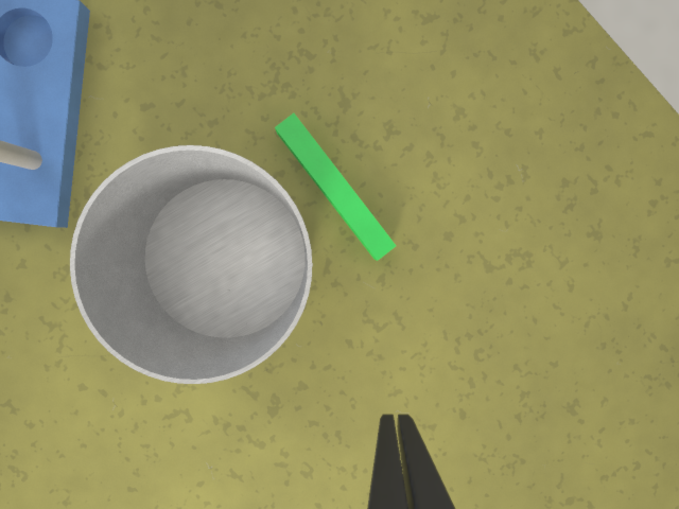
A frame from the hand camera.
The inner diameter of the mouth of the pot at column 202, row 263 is 4.9 inches.
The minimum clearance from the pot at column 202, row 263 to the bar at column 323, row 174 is 1.0 inches.
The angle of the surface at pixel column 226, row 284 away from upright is 90 deg.
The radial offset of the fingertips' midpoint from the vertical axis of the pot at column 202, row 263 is 3.4 inches.
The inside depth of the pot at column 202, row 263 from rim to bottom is 3.2 inches.
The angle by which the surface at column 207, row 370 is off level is 88 deg.
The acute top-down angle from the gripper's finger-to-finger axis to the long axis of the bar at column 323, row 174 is 52 deg.
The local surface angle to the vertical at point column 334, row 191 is 89 deg.
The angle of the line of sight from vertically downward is 3 deg.
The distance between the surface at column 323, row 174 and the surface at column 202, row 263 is 4.3 inches.
